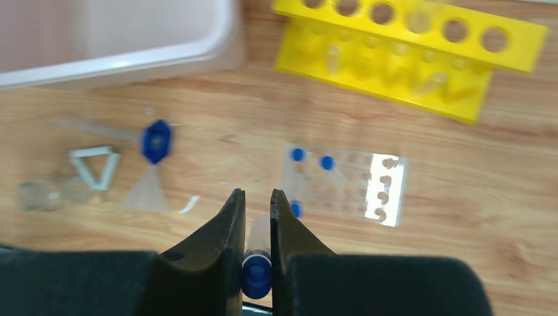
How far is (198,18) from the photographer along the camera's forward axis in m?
0.40

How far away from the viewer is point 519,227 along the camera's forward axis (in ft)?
1.15

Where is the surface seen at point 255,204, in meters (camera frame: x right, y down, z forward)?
(-0.009, 0.017, 0.120)

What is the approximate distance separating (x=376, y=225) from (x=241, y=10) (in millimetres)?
309

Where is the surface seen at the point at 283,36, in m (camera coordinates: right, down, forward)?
(0.005, -0.148, 0.386)

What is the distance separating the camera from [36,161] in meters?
0.45

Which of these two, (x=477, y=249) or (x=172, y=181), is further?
(x=172, y=181)

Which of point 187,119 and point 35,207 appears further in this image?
point 35,207

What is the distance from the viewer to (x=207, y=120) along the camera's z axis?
1.332 ft

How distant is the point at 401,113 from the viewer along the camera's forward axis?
36.7 cm

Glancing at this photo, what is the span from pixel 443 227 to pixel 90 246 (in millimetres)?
462

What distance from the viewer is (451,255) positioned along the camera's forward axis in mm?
362

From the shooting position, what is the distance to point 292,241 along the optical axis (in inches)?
3.32

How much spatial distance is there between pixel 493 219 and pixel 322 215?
7.43 inches

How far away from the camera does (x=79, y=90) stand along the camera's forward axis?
42.9 cm

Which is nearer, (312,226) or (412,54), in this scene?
(412,54)

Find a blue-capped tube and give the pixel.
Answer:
[257,277]
